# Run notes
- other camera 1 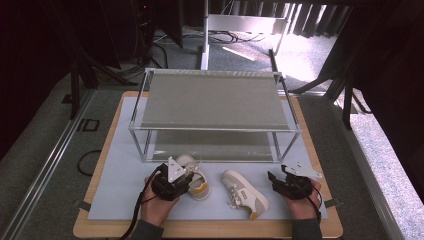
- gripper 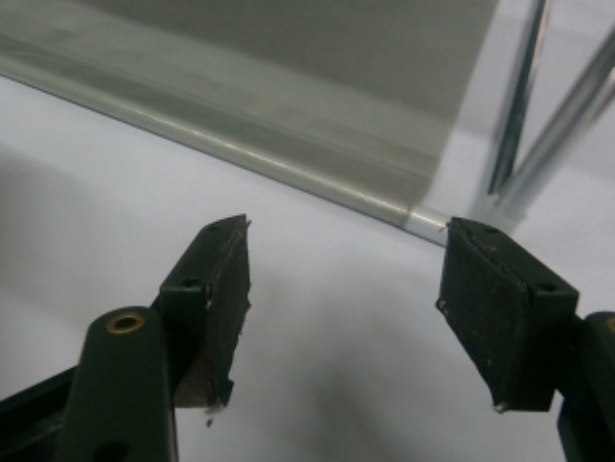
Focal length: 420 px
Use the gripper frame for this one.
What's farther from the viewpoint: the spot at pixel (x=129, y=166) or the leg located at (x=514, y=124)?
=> the leg located at (x=514, y=124)
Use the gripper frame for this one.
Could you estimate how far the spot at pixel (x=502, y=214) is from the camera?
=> 14.2 cm
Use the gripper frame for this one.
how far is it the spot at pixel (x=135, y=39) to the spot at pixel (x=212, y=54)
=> 4.6 cm
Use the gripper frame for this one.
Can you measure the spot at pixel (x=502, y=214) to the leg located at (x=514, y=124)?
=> 8.8 cm
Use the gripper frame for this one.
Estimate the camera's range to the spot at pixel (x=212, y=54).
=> 22.5 cm
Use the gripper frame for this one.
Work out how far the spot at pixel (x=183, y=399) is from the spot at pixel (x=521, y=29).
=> 29.3 cm
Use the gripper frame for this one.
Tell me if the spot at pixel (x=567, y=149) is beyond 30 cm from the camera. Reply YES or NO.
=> NO
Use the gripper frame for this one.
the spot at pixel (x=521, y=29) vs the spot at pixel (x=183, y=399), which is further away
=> the spot at pixel (x=521, y=29)
